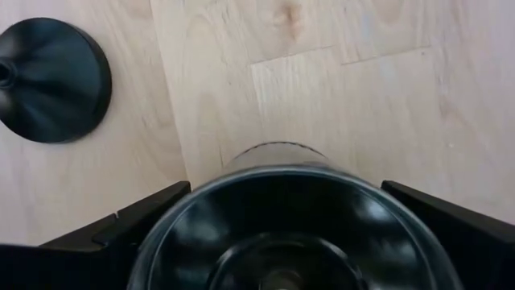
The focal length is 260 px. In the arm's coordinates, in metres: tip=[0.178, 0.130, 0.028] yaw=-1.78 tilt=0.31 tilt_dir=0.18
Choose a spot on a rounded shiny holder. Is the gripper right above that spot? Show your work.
Rounded shiny holder: at (294, 221)
Where the gripper would land: (285, 191)
Gap right in the picture ≈ 0.003 m
Gap up in the picture ≈ -0.006 m
Picture right, in the arm's axes = (cos(yaw), sin(yaw)) = (cos(-1.78), sin(-1.78)) = (-0.208, -0.978)
Picture up, in the arm's axes = (-sin(yaw), cos(yaw)) = (0.978, -0.208)
Move = gap right × picture right + gap up × picture up = 0.003 × (-0.208, -0.978) + (-0.006) × (0.978, -0.208) = (-0.006, -0.002) m
New position = tip + move = (0.178, 0.130) + (-0.006, -0.002) = (0.172, 0.128) m
Distance to move = √((-0.006)² + (-0.002)²) = 0.006 m
Lined up (within 0.02 m)? 0.006 < 0.02, so yes
